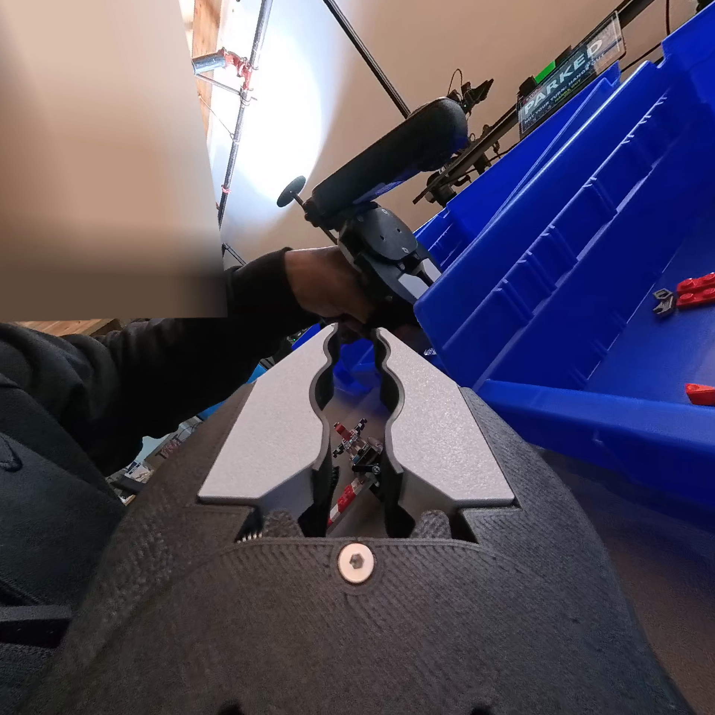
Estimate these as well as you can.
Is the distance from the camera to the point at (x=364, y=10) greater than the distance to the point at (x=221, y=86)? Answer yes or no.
No.
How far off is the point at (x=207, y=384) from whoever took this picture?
336 millimetres.
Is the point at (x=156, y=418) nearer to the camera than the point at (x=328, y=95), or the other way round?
The point at (x=156, y=418).
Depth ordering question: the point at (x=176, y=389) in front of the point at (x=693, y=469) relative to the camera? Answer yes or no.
No.
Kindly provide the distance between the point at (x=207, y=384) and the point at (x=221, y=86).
3645 millimetres.
